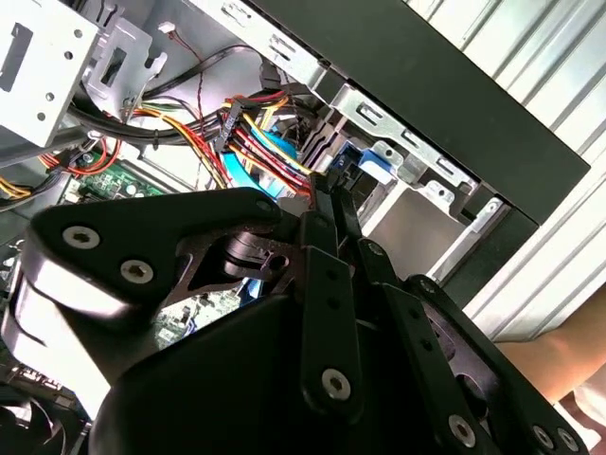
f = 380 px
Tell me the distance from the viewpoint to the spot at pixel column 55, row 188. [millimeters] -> 323 millimeters
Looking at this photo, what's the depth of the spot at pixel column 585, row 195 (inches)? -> 14.7 inches
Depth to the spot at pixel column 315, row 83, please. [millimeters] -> 163 millimeters
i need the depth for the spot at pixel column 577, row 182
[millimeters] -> 180 millimeters
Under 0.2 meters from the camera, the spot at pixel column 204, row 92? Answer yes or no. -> no
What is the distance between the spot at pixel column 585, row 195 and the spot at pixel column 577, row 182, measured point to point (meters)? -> 0.247 meters
